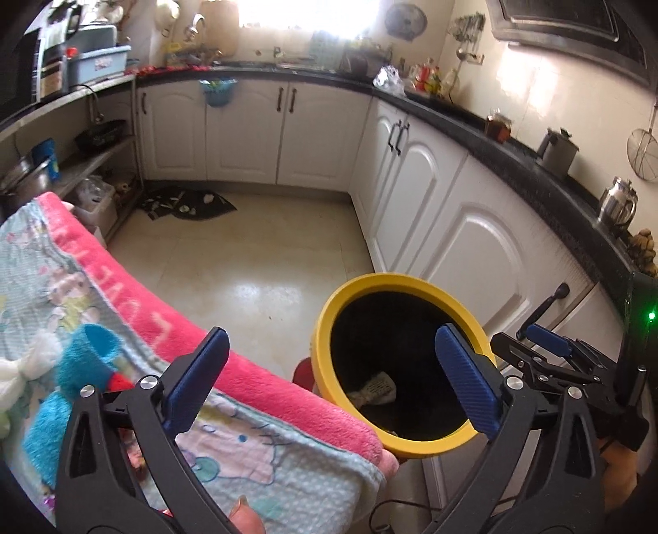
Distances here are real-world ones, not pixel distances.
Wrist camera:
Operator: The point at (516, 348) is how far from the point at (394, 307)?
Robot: The point at (394, 307) and the point at (516, 348) are 10.1 inches apart.
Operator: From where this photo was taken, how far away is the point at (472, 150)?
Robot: The camera sees the point at (472, 150) at a depth of 17.2 inches.
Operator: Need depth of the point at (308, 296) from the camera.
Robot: The distance between the lens and the point at (308, 296) is 38.9 inches.
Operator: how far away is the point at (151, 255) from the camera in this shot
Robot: The depth at the point at (151, 255) is 37.1 inches.
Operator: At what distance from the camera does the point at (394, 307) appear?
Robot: From where the picture was taken, the point at (394, 307) is about 15.9 inches away.
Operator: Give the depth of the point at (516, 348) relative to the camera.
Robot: The point at (516, 348) sits 5.9 inches from the camera.
